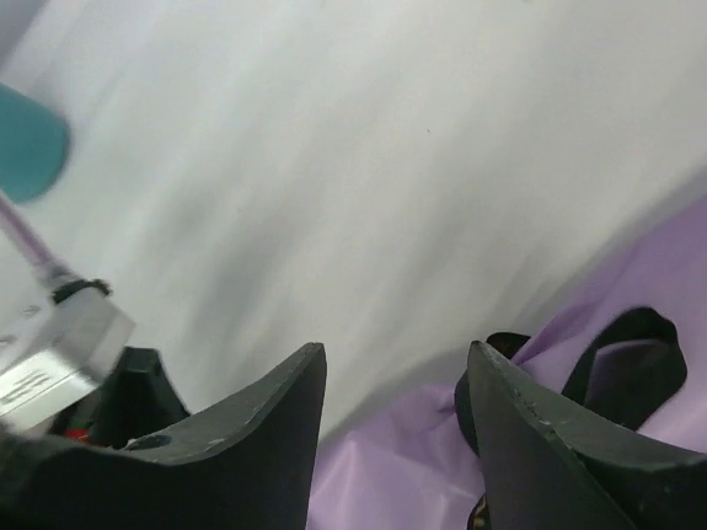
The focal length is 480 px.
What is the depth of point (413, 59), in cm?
34.5
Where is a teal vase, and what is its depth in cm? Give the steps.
Position in the image: (33, 135)
Endpoints: (34, 101), (34, 197)
Size in pixels = 197 - 101 = 96 px
Actual size ≈ 8.1 cm
Distance from the camera = focal length * actual size / size in pixels = 480 * 8.1 / 96 = 40.5 cm
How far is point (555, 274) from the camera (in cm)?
28.5
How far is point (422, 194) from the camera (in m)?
0.321
